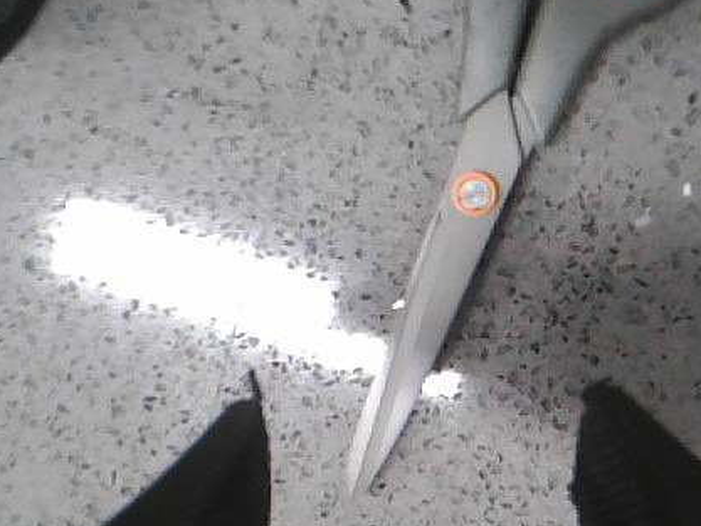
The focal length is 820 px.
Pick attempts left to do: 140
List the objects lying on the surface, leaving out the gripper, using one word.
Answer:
Scissors
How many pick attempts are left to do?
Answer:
140 pick attempts
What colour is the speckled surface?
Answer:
The speckled surface is grey.
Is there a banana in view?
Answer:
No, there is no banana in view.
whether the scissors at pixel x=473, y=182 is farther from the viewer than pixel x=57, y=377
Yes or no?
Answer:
No
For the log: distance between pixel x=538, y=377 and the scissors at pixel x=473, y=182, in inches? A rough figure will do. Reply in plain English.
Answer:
Straight line: 2 inches.
